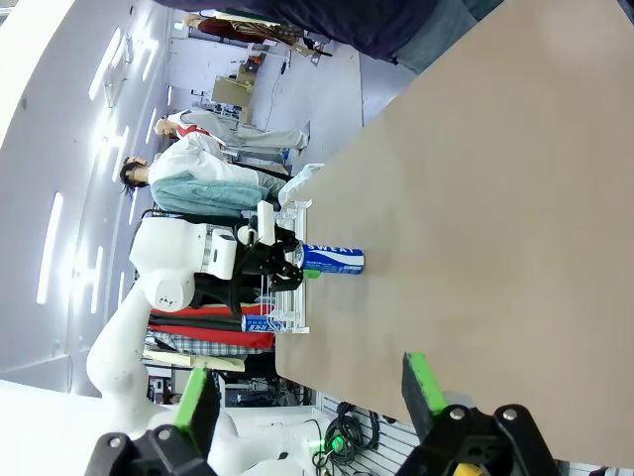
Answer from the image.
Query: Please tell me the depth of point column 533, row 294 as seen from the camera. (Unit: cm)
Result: 40.3 cm.
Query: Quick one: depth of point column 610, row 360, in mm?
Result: 269 mm.
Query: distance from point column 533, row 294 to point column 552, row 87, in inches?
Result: 10.9 in.
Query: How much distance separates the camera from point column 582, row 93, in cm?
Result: 31.9 cm.
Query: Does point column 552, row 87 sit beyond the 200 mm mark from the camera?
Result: Yes.
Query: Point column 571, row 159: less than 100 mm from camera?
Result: No.
